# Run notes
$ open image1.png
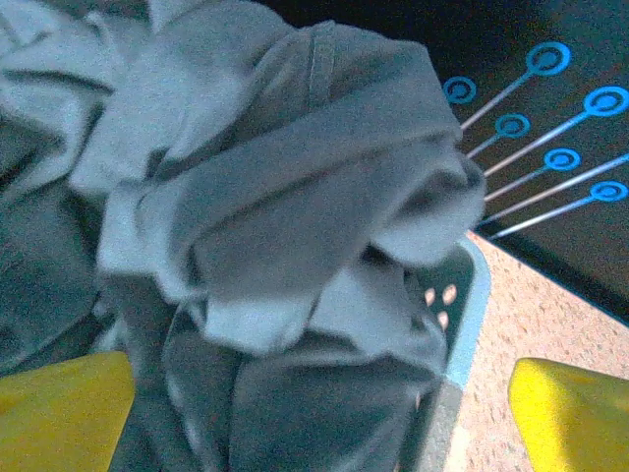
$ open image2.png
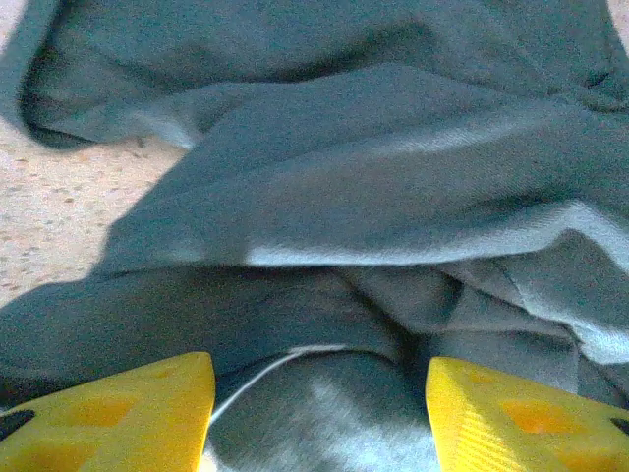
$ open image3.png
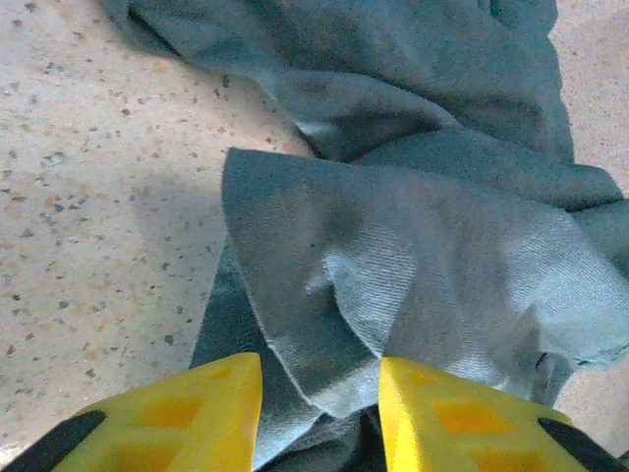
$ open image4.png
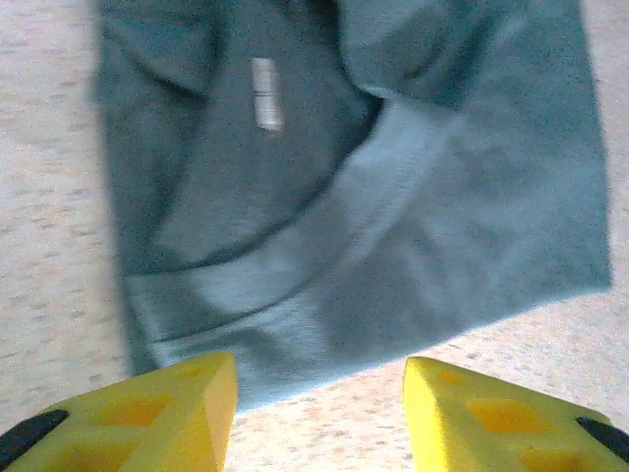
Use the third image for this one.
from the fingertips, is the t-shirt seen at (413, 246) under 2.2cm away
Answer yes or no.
no
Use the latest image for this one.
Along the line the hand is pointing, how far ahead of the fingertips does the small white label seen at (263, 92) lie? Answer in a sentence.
Moving straight along its axis, the tool tip reaches the level of the small white label seen at (263, 92) after 10.0cm.
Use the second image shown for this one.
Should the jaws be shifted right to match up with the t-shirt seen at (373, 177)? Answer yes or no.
yes
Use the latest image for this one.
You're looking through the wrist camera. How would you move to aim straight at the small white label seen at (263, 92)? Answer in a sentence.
For the TCP to aim directly at the small white label seen at (263, 92), the required in-plane correction is 2.4cm to the left and 5.4cm up.
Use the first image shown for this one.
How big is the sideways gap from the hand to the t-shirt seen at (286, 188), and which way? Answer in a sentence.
The sideways correction needed to align the end effector with the t-shirt seen at (286, 188) is 0.9cm to the left.
